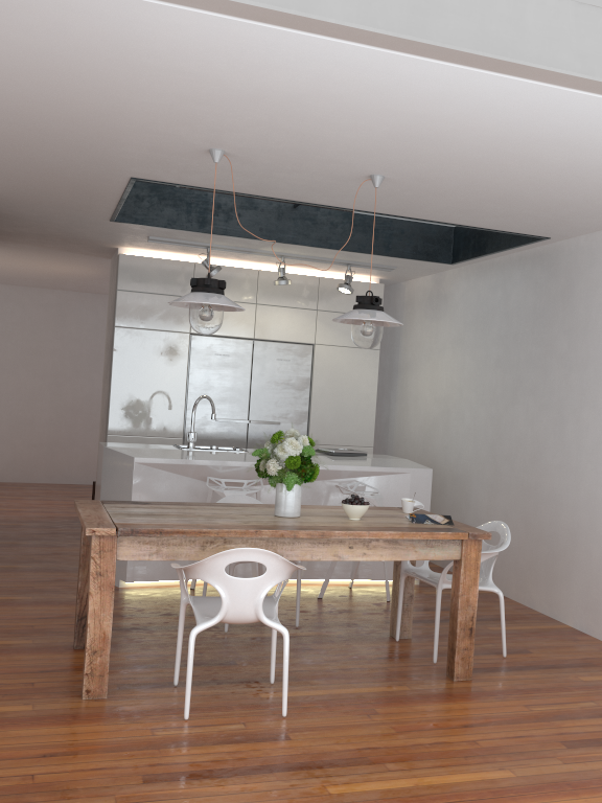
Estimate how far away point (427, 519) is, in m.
4.838
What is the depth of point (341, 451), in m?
7.249
